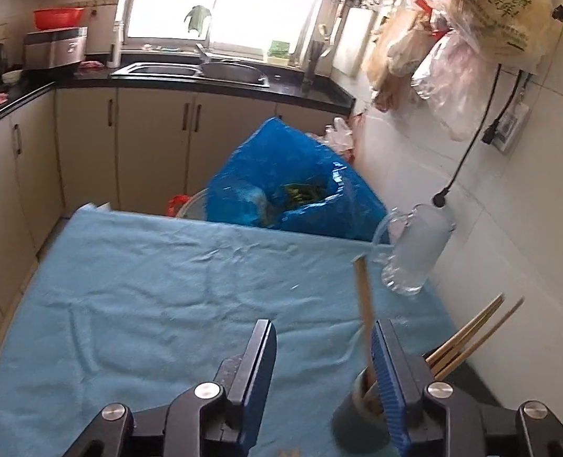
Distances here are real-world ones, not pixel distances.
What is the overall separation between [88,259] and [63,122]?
123.7 cm

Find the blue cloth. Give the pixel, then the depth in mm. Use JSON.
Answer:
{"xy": [144, 293], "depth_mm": 430}

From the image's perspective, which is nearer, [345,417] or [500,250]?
[345,417]

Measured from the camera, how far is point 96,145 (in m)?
1.351

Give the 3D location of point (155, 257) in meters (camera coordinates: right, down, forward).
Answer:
(-0.204, 0.044, 0.494)

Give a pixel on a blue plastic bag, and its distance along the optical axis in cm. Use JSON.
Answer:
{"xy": [286, 183], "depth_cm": 87.5}

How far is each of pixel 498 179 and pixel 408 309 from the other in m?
0.340

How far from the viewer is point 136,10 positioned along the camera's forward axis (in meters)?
1.516

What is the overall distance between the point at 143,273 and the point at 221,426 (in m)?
0.436

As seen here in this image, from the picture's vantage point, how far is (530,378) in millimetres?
402

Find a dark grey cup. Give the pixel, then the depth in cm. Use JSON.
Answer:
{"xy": [359, 425], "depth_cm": 26.6}

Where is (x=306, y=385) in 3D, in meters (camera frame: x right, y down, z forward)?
(0.027, 0.194, 0.367)

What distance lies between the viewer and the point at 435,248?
0.491m

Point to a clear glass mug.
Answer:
(415,246)

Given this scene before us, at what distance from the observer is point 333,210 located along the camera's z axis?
68.4cm

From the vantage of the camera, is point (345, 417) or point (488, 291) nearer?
point (345, 417)

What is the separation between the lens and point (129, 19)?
60.24 inches

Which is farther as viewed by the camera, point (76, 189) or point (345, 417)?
point (76, 189)

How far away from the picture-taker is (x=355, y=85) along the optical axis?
54.85 inches

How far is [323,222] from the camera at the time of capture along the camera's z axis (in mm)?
684

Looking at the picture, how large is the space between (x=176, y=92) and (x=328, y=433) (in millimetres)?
1370
